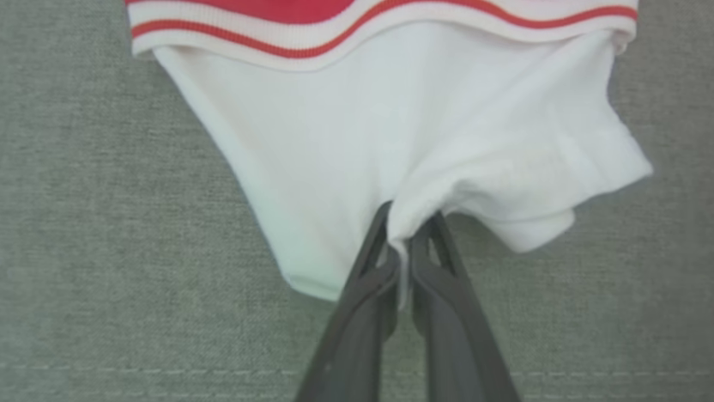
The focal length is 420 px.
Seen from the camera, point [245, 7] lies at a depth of 5.5 inches.
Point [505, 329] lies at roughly 4.6 inches from the camera.
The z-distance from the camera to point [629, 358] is 4.5 inches.
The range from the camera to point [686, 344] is 4.4 inches.
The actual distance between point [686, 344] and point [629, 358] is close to 0.8 inches.
